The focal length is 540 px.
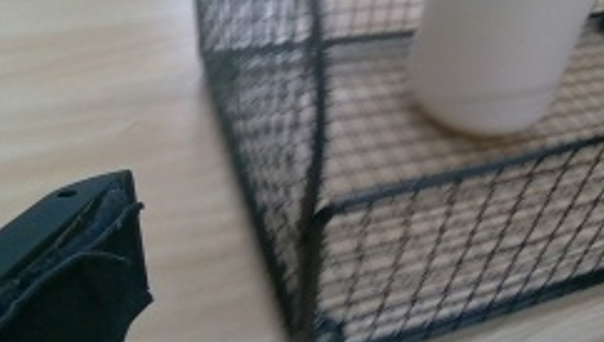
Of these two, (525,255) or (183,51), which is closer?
(525,255)

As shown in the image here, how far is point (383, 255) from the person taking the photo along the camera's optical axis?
244 millimetres

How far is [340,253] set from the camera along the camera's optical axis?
236 mm

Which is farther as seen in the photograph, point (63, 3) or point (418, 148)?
point (63, 3)

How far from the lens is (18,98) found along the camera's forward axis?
1.015 feet

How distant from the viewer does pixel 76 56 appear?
0.34 metres

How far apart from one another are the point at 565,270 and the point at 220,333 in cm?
15.8

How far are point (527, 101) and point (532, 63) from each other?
0.076 ft

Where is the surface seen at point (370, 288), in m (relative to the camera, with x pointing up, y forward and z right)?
(-0.051, 0.231, 0.030)

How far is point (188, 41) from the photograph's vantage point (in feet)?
1.17

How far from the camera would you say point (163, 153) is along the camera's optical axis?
0.28m

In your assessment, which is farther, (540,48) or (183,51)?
(183,51)

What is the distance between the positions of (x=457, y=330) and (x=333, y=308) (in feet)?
0.18

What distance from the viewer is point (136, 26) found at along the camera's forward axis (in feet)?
1.20

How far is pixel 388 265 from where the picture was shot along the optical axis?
23.9 centimetres

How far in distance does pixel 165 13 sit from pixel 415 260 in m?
0.24

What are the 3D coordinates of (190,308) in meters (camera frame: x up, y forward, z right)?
(-0.056, 0.224, -0.044)
